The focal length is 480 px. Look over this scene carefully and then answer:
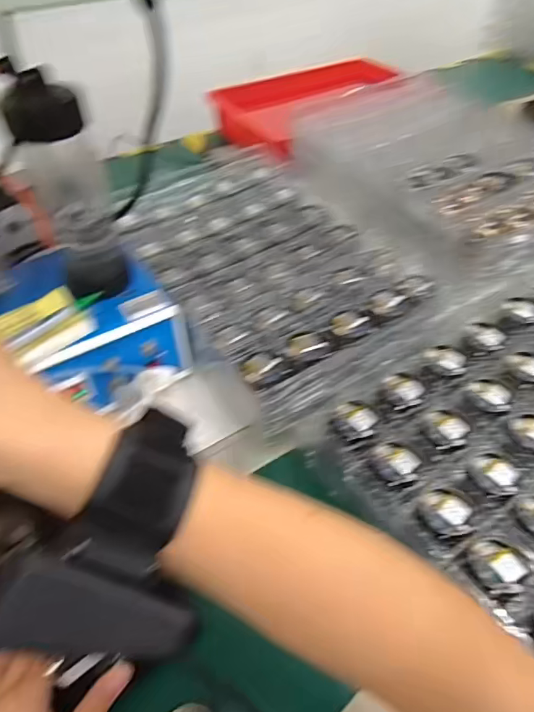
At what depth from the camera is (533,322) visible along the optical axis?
57.5cm

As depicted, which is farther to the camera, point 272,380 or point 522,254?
point 522,254

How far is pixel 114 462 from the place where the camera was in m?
0.17

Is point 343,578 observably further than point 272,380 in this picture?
No

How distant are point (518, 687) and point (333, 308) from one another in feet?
1.32

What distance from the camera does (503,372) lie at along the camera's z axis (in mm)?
527

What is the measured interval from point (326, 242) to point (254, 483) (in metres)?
0.50

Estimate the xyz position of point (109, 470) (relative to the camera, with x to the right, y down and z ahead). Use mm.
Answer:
(-56, 41, 171)

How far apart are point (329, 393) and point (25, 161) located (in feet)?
1.15

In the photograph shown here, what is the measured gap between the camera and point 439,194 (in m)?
0.68

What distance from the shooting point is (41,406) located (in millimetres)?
178

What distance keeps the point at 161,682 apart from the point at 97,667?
0.06 metres

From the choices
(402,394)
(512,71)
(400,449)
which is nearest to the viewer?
(400,449)

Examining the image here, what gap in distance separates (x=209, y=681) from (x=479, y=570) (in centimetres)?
23.0

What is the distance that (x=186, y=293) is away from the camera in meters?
0.58

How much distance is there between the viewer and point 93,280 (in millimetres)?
487

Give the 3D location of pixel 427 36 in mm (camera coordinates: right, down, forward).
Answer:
(546, -1088, 1647)

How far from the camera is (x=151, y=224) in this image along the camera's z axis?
2.225ft

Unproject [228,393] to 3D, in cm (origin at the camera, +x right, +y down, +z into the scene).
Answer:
(-4.4, 4.3, 55.6)

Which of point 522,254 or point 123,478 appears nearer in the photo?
point 123,478

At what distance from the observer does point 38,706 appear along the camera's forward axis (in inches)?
12.04

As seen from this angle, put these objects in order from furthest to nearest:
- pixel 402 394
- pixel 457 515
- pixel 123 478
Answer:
1. pixel 402 394
2. pixel 457 515
3. pixel 123 478

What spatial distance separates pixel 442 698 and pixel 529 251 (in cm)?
55.9
